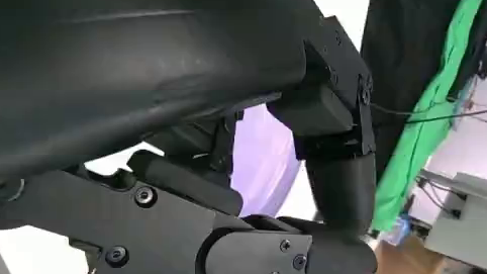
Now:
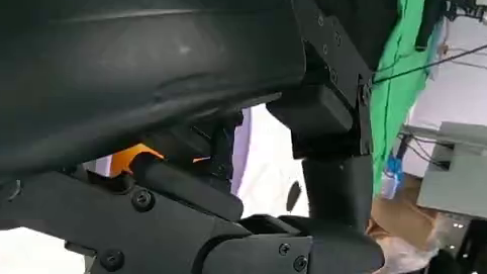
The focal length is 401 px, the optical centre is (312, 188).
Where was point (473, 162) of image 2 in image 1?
[484, 215]
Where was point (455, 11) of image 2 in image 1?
[486, 71]
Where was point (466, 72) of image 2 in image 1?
[486, 129]
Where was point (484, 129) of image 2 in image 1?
out of view
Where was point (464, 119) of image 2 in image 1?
[478, 174]
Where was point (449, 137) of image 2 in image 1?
[463, 186]
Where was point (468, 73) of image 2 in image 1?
out of view
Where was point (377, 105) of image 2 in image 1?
[406, 144]
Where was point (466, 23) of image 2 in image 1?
out of view
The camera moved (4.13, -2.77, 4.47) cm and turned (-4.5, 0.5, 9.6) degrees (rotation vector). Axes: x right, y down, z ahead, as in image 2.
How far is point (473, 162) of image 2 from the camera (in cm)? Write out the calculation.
Match in image 1: (484, 215)
Lens distortion: small
Corrected for the turn = (484, 215) rotated by (4.5, -0.5, -9.6) degrees = (479, 155)
Shift in y = 155 - 162 = -7 px, too small to triangulate
Depth ≈ 140.7 cm
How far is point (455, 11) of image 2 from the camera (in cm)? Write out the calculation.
Match in image 1: (486, 71)
Lens distortion: small
Corrected for the turn = (486, 71) rotated by (4.5, -0.5, -9.6) degrees = (462, 8)
Shift in x = 462 - 455 = 7 px, too small to triangulate
Depth ≈ 115.2 cm
